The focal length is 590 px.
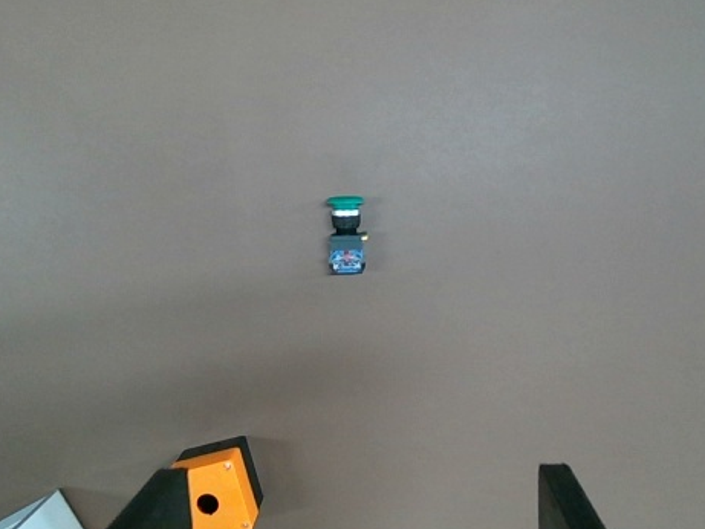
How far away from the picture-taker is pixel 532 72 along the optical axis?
1.958ft

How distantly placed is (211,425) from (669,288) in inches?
20.54

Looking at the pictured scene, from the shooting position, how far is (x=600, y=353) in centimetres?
63.0

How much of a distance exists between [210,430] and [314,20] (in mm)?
448

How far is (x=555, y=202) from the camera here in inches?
24.11

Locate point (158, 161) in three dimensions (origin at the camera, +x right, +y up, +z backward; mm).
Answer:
(-199, 107, -629)

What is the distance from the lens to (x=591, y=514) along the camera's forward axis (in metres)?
0.119

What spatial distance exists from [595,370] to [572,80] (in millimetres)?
314

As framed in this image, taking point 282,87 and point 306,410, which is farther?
point 306,410

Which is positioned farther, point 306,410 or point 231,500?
point 306,410

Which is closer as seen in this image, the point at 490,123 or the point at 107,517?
the point at 490,123

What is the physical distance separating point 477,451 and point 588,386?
0.467 ft

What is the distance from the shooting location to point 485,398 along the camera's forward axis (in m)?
0.642

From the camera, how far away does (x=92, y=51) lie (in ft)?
2.031

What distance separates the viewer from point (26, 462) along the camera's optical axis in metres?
0.676

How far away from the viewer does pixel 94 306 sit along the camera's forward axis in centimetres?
65.2

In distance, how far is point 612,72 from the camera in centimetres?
59.2

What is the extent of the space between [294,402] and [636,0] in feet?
1.830

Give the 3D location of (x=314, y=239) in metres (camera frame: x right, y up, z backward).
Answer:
(-0.039, 0.027, -0.631)

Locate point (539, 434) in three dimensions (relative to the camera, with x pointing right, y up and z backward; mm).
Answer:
(208, -190, -644)

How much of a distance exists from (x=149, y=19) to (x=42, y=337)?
35.2cm
